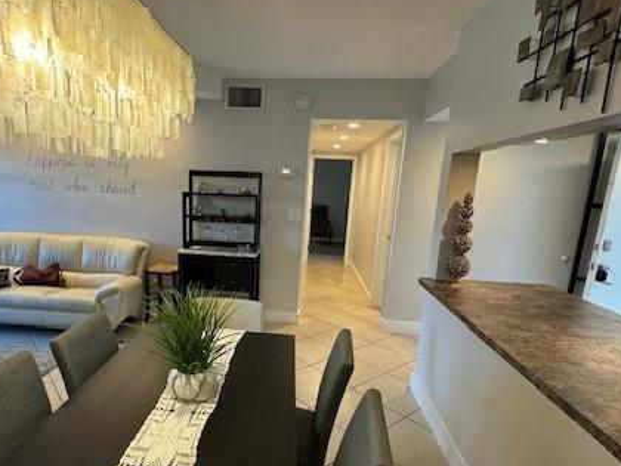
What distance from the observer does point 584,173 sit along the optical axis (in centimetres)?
390

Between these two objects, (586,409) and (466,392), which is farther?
(466,392)

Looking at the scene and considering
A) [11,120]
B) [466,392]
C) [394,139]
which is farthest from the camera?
[394,139]

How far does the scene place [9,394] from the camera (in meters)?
1.14

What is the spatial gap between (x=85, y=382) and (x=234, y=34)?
2665 mm

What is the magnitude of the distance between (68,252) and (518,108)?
4202mm

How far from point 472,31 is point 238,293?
9.41 feet

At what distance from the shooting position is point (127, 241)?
4.01m

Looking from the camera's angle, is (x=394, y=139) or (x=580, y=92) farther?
(x=394, y=139)

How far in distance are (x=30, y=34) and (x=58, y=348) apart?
3.75 feet

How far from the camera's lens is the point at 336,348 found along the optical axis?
169 cm

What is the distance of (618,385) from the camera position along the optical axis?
4.54 ft

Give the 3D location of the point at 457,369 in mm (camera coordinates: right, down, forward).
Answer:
(830, 805, 2290)

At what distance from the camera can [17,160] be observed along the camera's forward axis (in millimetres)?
4055

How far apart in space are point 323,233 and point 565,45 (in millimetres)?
9396

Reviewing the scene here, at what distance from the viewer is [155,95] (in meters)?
1.87

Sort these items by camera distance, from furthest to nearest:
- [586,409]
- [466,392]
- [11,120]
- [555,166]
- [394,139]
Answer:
[394,139]
[555,166]
[466,392]
[11,120]
[586,409]

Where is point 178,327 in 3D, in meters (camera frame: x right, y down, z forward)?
(-0.48, 0.34, 1.29)

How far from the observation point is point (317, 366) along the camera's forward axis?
3.24 m

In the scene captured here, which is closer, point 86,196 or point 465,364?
point 465,364

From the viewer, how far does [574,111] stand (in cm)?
172

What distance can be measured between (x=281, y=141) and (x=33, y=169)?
2855 mm

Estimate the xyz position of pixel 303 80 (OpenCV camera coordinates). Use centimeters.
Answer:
(-11, -153, 411)
